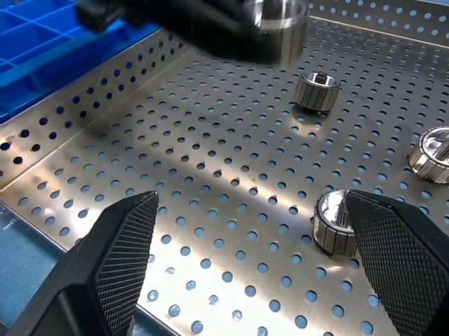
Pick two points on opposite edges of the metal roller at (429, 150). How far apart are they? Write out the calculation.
Actual size ≈ 3.8 cm
Opposite edges: (429, 130), (429, 180)
Apparent size = 180 - 130 = 50 px
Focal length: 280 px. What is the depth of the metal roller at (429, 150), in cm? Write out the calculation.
Distance = focal length * actual size / apparent size = 280 * 3.8 / 50 = 21.3 cm
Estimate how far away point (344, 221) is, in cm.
16.0
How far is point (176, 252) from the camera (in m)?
0.17
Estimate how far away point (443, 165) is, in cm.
19.0
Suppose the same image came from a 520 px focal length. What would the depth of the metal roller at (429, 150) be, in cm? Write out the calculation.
Distance = focal length * actual size / apparent size = 520 * 3.8 / 50 = 39.5 cm
